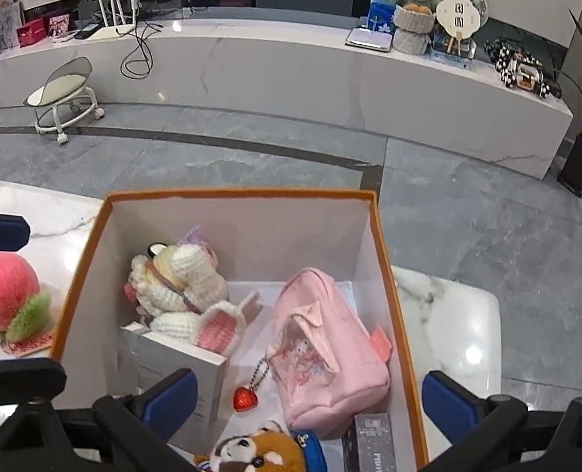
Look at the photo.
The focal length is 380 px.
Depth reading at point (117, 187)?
Approximately 112.9 cm.
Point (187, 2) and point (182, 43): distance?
Approximately 33.0 cm.
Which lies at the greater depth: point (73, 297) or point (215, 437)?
Point (215, 437) sits farther back.
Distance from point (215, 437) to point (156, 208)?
That's roughly 18.6 cm.
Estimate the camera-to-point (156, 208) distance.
29.8 cm.
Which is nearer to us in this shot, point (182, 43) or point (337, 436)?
Closer: point (337, 436)
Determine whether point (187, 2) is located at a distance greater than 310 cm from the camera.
no
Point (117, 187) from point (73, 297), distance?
About 100.4 cm, straight-line.
